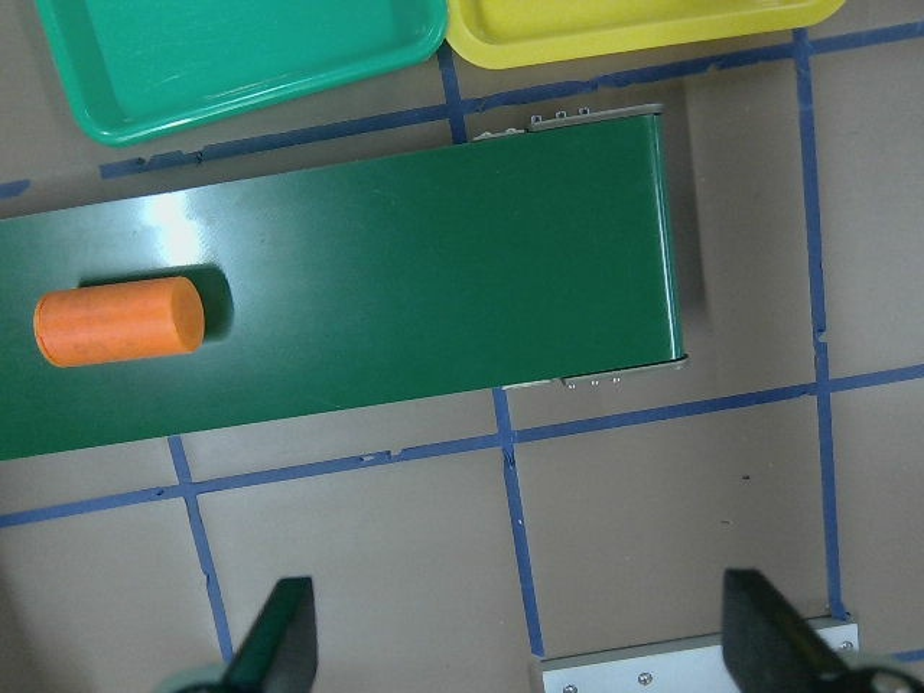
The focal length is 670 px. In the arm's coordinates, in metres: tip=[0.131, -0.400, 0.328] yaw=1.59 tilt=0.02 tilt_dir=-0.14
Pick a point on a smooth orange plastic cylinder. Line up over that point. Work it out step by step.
Smooth orange plastic cylinder: pixel (149, 318)
Spot straight below the gripper: (486, 384)
Offset right in the picture: about -0.192 m
Offset up in the picture: about 0.048 m
Picture right, in the arm's axes = (cos(yaw), sin(yaw)) = (cos(1.59), sin(1.59)) = (-0.019, 1.000)
Picture up, in the arm's axes = (-sin(yaw), cos(yaw)) = (-1.000, -0.019)
Move = offset right * picture right + offset up * picture up = -0.192 * (-0.019, 1.000) + 0.048 * (-1.000, -0.019) = (-0.044, -0.193) m
Target = tip + move = (0.131, -0.400) + (-0.044, -0.193) = (0.087, -0.593) m
Distance to move = sqrt((-0.044)^2 + (-0.193)^2) = 0.198 m
Already lined up (within 0.02 m)? 0.198 >= 0.02, so no
